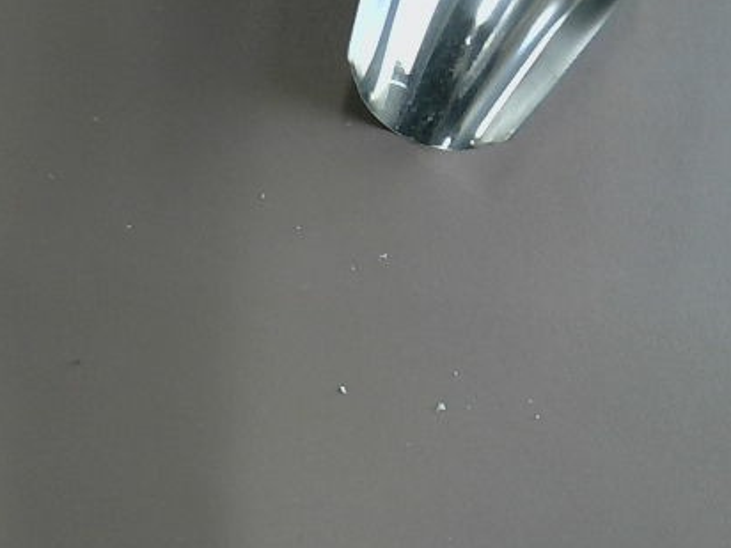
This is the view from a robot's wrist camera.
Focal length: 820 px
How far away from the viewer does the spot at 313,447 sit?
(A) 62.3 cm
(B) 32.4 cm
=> B
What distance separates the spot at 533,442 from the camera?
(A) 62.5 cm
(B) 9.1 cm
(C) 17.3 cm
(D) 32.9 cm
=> D
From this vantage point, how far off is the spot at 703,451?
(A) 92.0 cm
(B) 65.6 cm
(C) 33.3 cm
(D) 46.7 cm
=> C
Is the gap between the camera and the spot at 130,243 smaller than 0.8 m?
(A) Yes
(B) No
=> A
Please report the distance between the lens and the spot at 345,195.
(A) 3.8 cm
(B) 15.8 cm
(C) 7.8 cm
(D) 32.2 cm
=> D
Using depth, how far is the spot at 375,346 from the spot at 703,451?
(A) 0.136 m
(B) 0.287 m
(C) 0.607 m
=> A
